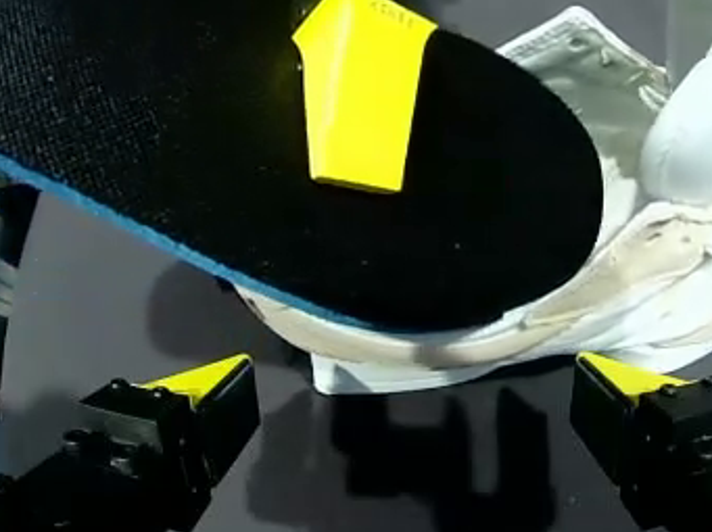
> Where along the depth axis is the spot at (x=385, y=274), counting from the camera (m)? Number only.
0.086
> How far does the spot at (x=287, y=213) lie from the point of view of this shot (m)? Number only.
0.077
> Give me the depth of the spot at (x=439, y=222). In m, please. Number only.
0.096
